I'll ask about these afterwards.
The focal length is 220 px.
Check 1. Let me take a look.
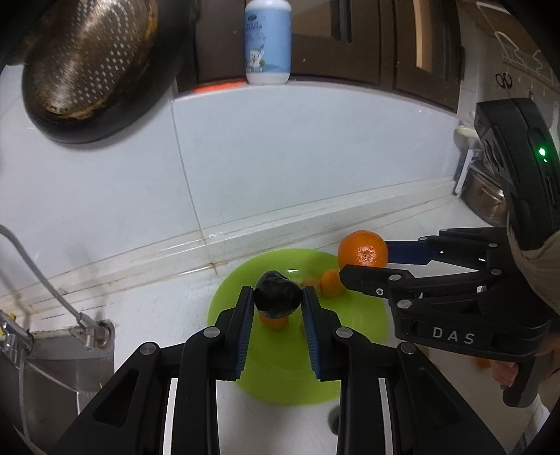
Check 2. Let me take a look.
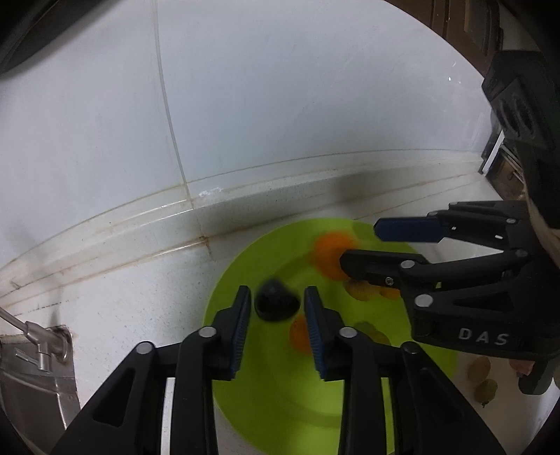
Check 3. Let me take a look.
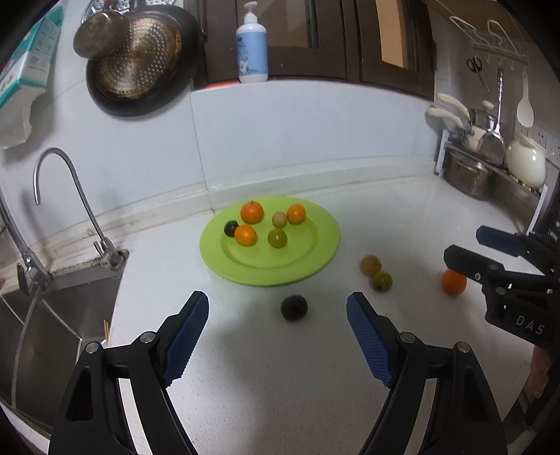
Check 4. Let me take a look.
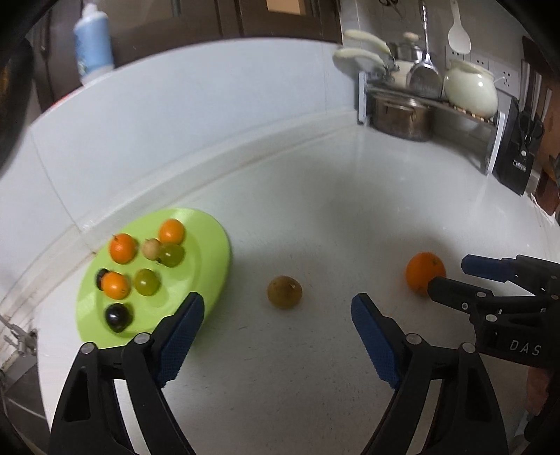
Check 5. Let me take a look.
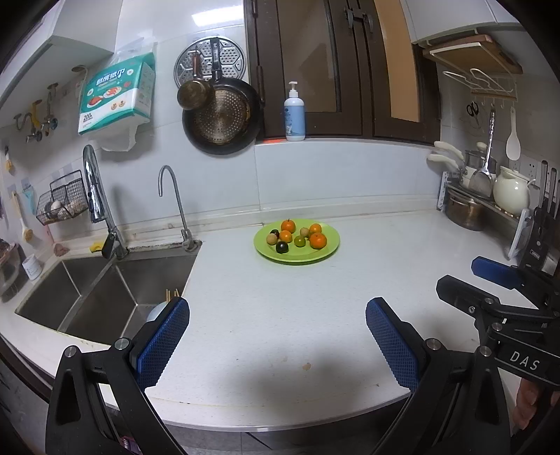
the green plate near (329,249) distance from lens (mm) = 493
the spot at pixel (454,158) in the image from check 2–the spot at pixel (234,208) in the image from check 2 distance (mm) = 435
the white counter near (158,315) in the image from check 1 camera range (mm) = 259
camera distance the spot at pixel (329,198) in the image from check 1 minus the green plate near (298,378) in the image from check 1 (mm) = 164
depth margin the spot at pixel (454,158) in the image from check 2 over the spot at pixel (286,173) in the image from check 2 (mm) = 96
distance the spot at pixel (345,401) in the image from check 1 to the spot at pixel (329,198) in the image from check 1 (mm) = 337
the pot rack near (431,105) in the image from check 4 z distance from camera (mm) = 357
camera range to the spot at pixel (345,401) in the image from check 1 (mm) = 48
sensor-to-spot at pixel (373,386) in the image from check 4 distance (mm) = 120
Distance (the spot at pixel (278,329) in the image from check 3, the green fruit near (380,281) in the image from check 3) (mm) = 135
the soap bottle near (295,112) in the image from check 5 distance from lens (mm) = 543
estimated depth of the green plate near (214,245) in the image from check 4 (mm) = 222
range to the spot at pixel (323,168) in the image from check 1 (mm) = 316
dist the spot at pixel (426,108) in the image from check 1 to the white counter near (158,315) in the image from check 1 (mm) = 607
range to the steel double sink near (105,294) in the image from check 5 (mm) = 497
